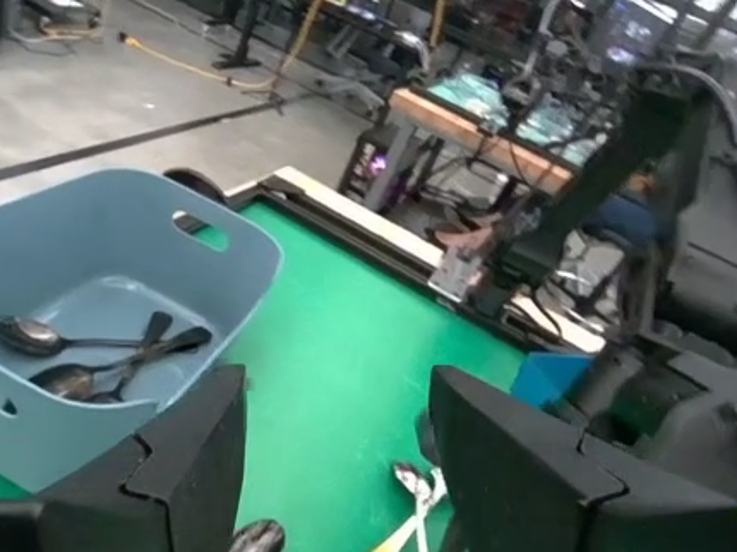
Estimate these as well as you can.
Query: Camera distance of the dark metal spoon at (26, 336)? Roughly is fine.
Result: 43 cm
Query: Check the distance from my fingertips to the grey-blue bin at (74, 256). Roughly is fine.
Result: 44 cm
